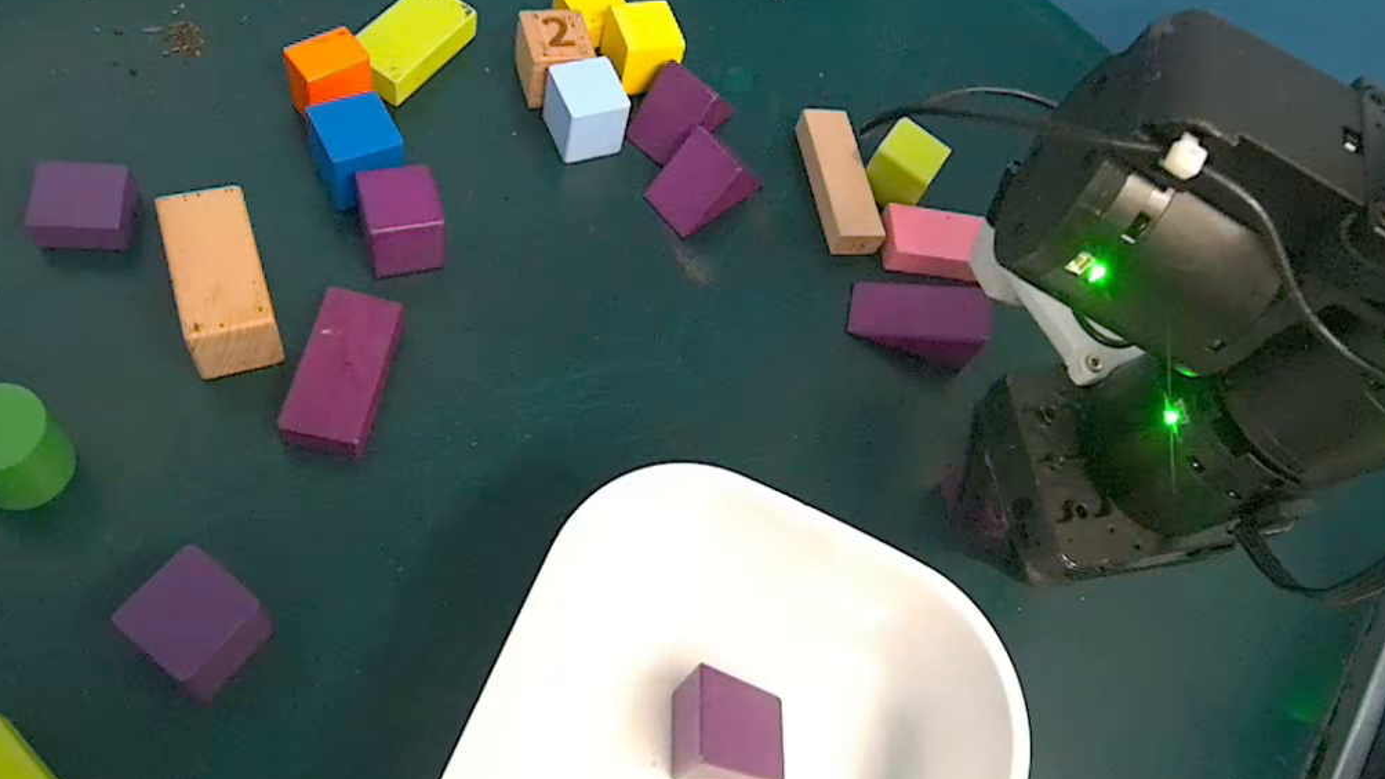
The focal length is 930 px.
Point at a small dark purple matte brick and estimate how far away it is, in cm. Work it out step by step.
Location: (729, 746)
Edges: (671, 722), (782, 725)
Span in pixels = √((782 − 671)² + (725 − 722)²) = 111 px
True span ≈ 3.7 cm
Depth = focal length × true span / span in pixels = 930 × 3.7 / 111 = 31.0 cm
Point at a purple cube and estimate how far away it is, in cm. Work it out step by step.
Location: (195, 619)
Edges: (150, 579), (243, 665)
Span in pixels = √((243 − 150)² + (665 − 579)²) = 127 px
True span ≈ 3.6 cm
Depth = focal length × true span / span in pixels = 930 × 3.6 / 127 = 26.4 cm
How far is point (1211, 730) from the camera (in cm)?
38.6
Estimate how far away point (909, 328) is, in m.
0.423
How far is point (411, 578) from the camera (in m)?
0.325
